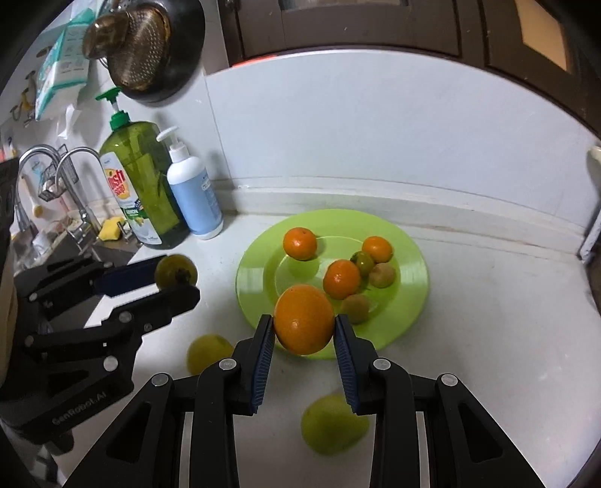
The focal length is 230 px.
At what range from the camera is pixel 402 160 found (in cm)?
27.2

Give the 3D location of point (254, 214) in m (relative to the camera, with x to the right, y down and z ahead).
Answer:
(-0.084, -0.074, 0.388)

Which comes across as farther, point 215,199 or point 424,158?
point 215,199

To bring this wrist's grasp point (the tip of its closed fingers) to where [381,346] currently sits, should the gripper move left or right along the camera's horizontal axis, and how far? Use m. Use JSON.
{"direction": "right", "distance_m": 0.067}

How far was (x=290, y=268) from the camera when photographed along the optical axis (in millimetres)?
281

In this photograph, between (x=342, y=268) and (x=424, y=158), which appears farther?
(x=424, y=158)

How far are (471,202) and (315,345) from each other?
316 mm

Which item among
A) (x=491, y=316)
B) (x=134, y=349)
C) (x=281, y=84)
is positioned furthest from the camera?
(x=281, y=84)

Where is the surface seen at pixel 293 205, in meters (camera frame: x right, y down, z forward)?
(-0.016, -0.082, 0.359)

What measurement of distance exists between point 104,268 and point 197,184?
21.2 centimetres

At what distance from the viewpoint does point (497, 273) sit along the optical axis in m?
0.236

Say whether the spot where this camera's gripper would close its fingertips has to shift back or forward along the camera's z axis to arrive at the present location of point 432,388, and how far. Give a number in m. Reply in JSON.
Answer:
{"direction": "back", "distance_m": 0.064}

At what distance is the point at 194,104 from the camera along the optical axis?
0.897ft

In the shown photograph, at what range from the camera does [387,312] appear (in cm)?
21.4

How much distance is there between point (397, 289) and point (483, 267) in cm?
14.8

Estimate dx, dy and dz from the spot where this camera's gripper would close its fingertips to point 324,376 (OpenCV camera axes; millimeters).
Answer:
(18, 70, 60)

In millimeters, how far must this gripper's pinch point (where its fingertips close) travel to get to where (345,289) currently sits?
99

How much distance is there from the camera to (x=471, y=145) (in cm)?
22.0

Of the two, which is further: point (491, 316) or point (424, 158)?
point (424, 158)

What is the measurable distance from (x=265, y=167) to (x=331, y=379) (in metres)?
0.303

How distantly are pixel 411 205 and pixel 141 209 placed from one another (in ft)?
1.318

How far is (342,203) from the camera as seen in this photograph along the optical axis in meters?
0.332

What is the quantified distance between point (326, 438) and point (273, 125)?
0.350 meters

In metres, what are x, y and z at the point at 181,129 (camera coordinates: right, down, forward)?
(-0.207, -0.218, 0.309)

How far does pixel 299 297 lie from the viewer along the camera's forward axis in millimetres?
113

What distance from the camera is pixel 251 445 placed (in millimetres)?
146

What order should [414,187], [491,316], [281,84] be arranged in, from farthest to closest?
[414,187] > [281,84] > [491,316]
